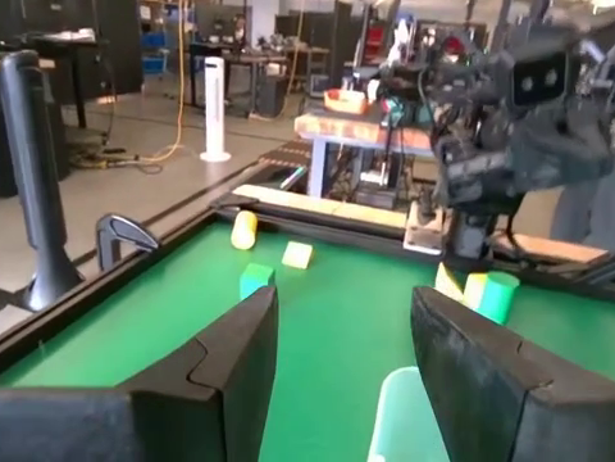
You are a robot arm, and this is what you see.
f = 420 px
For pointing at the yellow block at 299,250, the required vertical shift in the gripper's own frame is down.
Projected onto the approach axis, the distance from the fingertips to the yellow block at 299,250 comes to 39.4 cm.
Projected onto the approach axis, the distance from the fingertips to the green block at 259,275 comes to 30.0 cm.
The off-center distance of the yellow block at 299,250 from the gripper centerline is 2.7 cm to the left.
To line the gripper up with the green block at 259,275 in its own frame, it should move 6.6 cm to the left and 13.5 cm down.
